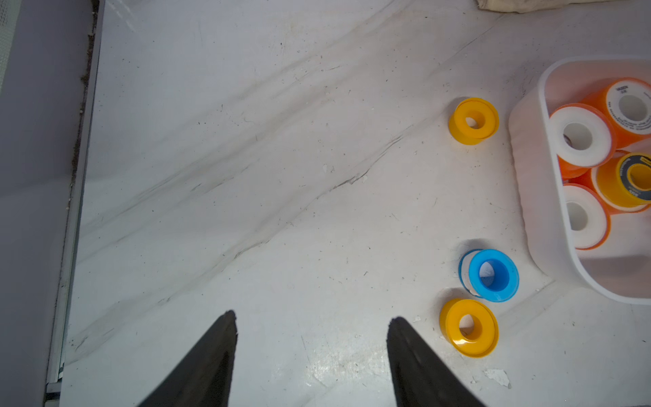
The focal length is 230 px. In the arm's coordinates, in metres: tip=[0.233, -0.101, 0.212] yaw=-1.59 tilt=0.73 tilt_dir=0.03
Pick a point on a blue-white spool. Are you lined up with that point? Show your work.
Blue-white spool: pixel (480, 263)
Spot straight below the gripper: (326, 286)
Error right in the image ≈ 0.175 m
Error up in the image ≈ 0.025 m
Image right, in the arm's axes = (cos(yaw), sin(yaw)) = (cos(-1.59), sin(-1.59)) = (-0.019, -1.000)
Image up, in the arm's axes = (-sin(yaw), cos(yaw)) = (1.000, -0.019)
Move = error right × image right + error up × image up = 0.175 × (-0.019, -1.000) + 0.025 × (1.000, -0.019) = (0.022, -0.175) m
New position = tip + move = (0.233, -0.101) + (0.022, -0.175) = (0.255, -0.276) m
Distance to move = √(0.022² + (-0.175)²) = 0.176 m
Lined up (within 0.02 m)? 0.176 ≥ 0.02, so no
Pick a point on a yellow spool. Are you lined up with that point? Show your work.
Yellow spool: pixel (475, 109)
Spot straight below the gripper: (326, 286)
Error right in the image ≈ 0.200 m
Error up in the image ≈ 0.211 m
Image right, in the arm's axes = (cos(yaw), sin(yaw)) = (cos(-1.59), sin(-1.59)) = (-0.019, -1.000)
Image up, in the arm's axes = (-sin(yaw), cos(yaw)) = (1.000, -0.019)
Move = error right × image right + error up × image up = 0.200 × (-0.019, -1.000) + 0.211 × (1.000, -0.019) = (0.207, -0.204) m
New position = tip + move = (0.233, -0.101) + (0.207, -0.204) = (0.440, -0.305) m
Distance to move = √(0.207² + (-0.204)²) = 0.291 m
Lined up (within 0.02 m)? 0.291 ≥ 0.02, so no
